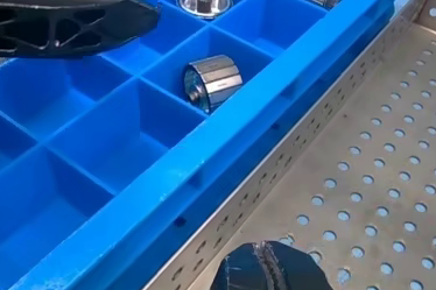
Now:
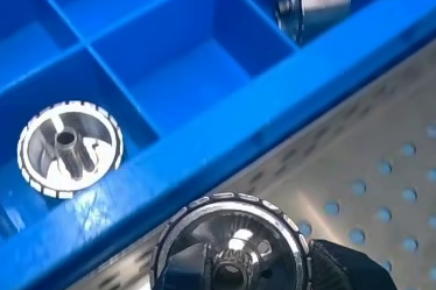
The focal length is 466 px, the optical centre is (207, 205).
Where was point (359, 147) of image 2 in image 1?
[290, 188]
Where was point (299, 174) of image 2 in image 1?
[249, 219]
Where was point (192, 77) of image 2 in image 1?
[140, 163]
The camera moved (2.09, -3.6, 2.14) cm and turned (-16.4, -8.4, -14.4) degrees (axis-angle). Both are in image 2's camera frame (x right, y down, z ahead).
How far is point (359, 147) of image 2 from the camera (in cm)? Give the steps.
Same point in image 1: (290, 188)
Lens distortion: small
Corrected for the turn = (290, 188) rotated by (16.4, 8.4, 14.4) degrees = (388, 80)
Disparity in y = 80 - 147 = -67 px
Pixels from centre = 80 - 205 = -125 px
Depth = (focal length * move down - pixels from centre * move ahead) / disparity = (466 * (-3.6) - (-125) * 2.14) / (-67) = (-1677.6 - (-267.5)) / (-67) = -1410.1 / (-67) = 21.0 cm
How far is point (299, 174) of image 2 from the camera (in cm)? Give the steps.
Same point in image 1: (249, 219)
Lens distortion: small
Corrected for the turn = (249, 219) rotated by (16.4, 8.4, 14.4) degrees = (334, 103)
Disparity in y = 103 - 174 = -71 px
Pixels from centre = 103 - 205 = -102 px
Depth = (focal length * move down - pixels from centre * move ahead) / disparity = (466 * (-3.6) - (-102) * 2.14) / (-71) = (-1677.6 - (-218.28)) / (-71) = -1459.32 / (-71) = 20.6 cm
